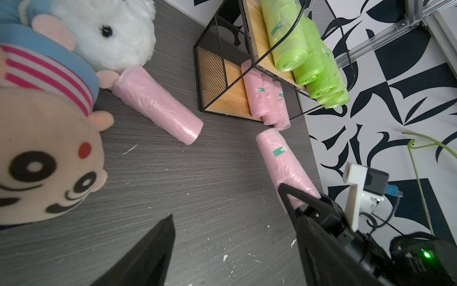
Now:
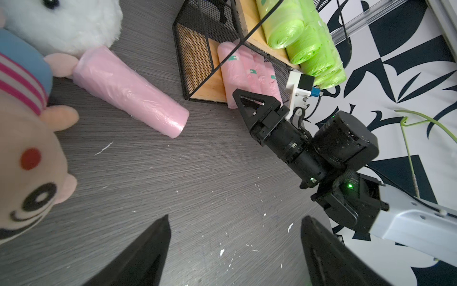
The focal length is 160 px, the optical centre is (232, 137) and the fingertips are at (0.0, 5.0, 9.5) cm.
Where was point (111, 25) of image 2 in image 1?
[146, 49]
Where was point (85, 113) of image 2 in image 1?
[117, 118]
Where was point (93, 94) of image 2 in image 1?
[126, 103]
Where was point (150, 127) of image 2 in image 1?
[169, 134]
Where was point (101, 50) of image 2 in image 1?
[137, 68]
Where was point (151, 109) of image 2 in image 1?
[172, 119]
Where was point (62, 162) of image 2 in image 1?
[102, 157]
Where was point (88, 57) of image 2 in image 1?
[127, 73]
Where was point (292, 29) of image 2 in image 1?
[297, 56]
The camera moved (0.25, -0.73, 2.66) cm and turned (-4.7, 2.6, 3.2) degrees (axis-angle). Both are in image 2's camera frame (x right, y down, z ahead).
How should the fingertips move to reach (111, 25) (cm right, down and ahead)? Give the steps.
Match in image 1: (146, 49)
Lens distortion: small, but non-square pixels can throw off triangulation
Estimated depth ≈ 18.8 cm
Right of the camera ≈ -14.4 cm
Down from the camera ≈ -12.4 cm
Offset = (right, down, depth) − fingertips = (-14.4, -12.4, 18.8) − (0.0, 5.0, 9.5) = (-14.4, -17.4, 9.3) cm
Would closing now pinch that exact spot? no
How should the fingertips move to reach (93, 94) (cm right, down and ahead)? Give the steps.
Match in image 1: (126, 103)
Lens distortion: small
With the camera's turn undone = (126, 103) rotated by (4.7, -2.6, -3.2) degrees = (111, 94)
Shift in x = 111 − 93 = 18 px
Pixels from centre = 111 − 232 = -121 px
Depth = (focal length × move right − pixels from centre × move ahead) / shift = (160 × 0.25 − (-121) × 2.66) / 18 = (40 − (-321.86)) / 18 = 361.86 / 18 = 20.1 cm
Right of the camera ≈ -17.6 cm
Down from the camera ≈ -5.1 cm
Offset = (right, down, depth) − fingertips = (-17.6, -5.1, 20.1) − (0.0, 5.0, 9.5) = (-17.6, -10.1, 10.6) cm
Would closing now pinch that exact spot? no
